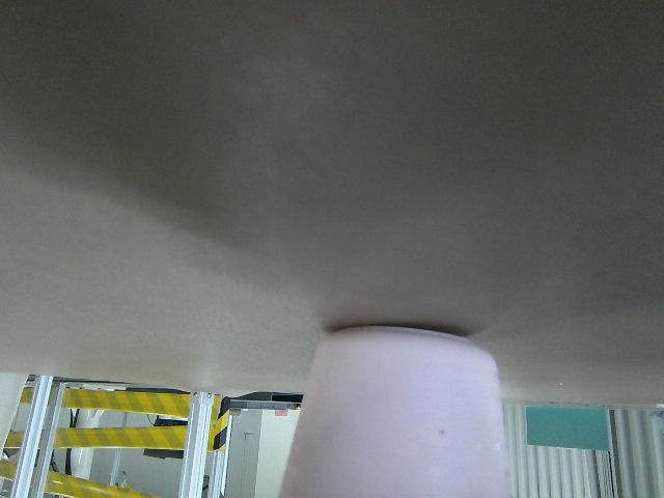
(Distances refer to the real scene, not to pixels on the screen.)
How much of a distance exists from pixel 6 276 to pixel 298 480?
8.3 centimetres

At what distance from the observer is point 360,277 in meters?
0.095

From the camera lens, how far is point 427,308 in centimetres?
11.9

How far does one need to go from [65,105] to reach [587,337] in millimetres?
154

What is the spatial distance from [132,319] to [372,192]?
12.6 cm

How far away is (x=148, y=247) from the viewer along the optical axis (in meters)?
0.083

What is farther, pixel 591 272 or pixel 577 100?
pixel 591 272

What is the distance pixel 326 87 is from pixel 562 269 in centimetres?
6.2

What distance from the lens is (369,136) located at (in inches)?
1.82

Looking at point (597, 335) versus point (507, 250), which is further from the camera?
point (597, 335)

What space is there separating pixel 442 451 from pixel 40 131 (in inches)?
4.09

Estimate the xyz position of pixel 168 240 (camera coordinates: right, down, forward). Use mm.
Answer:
(-27, -2, 79)

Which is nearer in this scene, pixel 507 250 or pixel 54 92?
pixel 54 92

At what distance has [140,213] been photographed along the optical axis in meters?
0.068

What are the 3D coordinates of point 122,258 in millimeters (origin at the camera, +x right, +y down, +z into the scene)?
(-39, 1, 90)

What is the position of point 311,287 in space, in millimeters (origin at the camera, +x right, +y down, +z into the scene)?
(-5, 8, 105)

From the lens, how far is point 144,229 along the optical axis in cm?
7.4

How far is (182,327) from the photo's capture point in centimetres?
17.0

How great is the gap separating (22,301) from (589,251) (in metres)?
0.143

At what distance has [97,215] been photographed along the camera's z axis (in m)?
0.070

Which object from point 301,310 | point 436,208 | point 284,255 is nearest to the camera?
point 436,208

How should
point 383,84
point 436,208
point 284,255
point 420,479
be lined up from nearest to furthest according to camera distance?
point 383,84, point 436,208, point 284,255, point 420,479

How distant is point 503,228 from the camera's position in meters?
0.067
